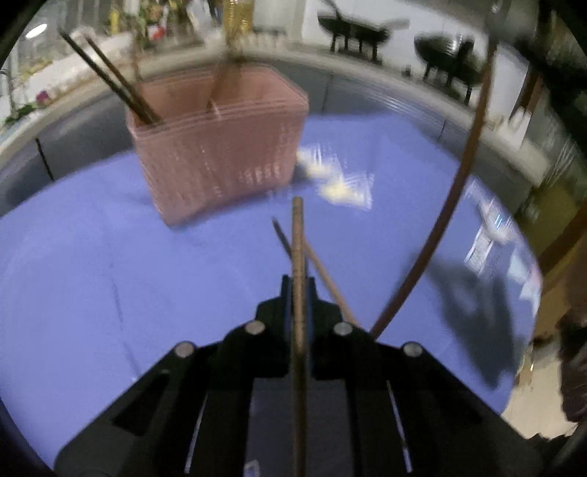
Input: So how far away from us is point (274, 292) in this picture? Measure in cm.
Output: 18.2
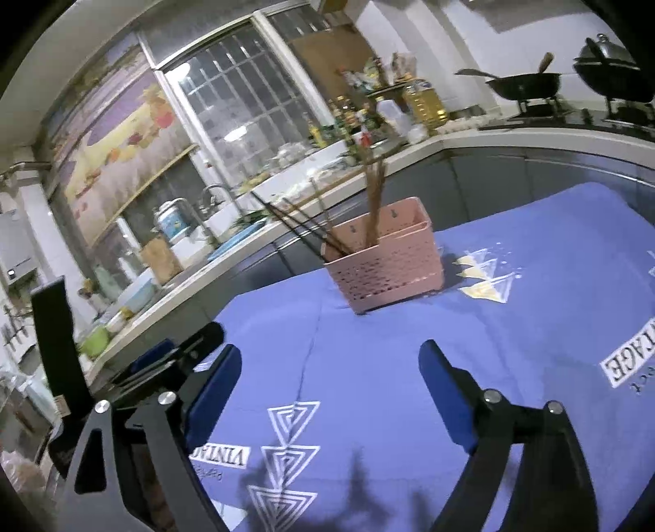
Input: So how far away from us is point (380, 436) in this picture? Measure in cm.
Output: 21.9
